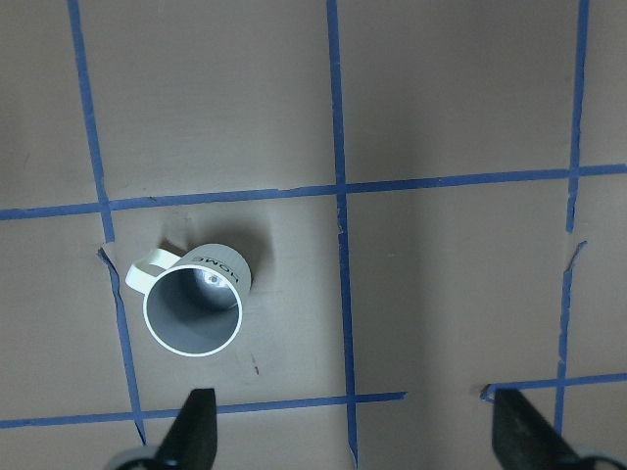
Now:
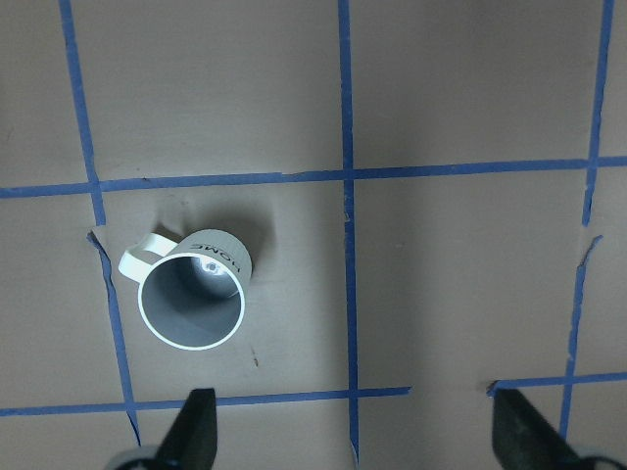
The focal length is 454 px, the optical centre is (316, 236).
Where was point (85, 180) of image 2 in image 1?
[96, 200]
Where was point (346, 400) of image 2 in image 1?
[344, 406]
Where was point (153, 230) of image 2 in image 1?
[158, 245]
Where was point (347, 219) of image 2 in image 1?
[340, 231]
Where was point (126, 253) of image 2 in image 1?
[133, 266]
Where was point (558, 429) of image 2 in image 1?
[555, 430]
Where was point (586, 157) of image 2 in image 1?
[567, 167]
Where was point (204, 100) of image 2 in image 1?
[204, 123]
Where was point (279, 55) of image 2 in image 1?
[273, 80]
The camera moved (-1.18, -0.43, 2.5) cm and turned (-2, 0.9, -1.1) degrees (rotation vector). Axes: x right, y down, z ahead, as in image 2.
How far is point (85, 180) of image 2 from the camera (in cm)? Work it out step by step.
Match in image 1: (96, 200)
Lens distortion: small
Corrected for the turn = (96, 200) rotated by (2, -0.9, 1.1) degrees = (87, 179)
Disparity in x = 87 - 85 = 2 px, too small to triangulate
Depth: about 42.7 cm
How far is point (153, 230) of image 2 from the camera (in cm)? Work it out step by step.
Match in image 1: (158, 245)
Lens distortion: small
Corrected for the turn = (158, 245) rotated by (2, -0.9, 1.1) degrees = (150, 226)
Disparity in y = 226 - 230 = -4 px, too small to triangulate
Depth: about 44.3 cm
